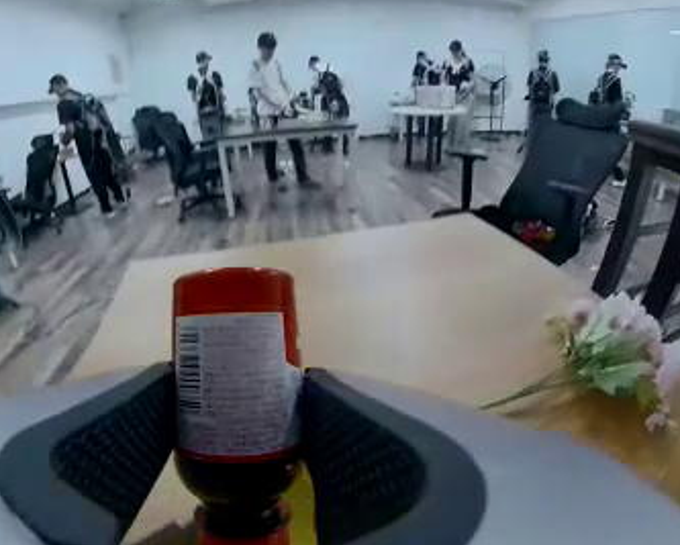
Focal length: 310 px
Prompt: What's the camera-distance offset of pixel column 450, row 17 beyond the bottle at column 239, row 397? In m, please. No need to be exact.
Response: 4.8 meters

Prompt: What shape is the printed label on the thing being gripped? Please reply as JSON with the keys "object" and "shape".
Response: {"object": "label", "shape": "rectangular"}

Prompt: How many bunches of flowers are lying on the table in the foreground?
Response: There is one bunch of flowers on the table.

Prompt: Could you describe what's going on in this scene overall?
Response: A gripper is holding an upside-down bottle with a printed label above a light wooden table, where a bunch of pink flowers also lies. Behind it is a bright room with a grey wood-look floor, office chairs and tables. Several people in caps are standing around the room, some of them wearing what look like backpacks.

Prompt: Let me know the depth of pixel column 446, row 15. In m, please. No need to be exact.
Response: 4.9 meters

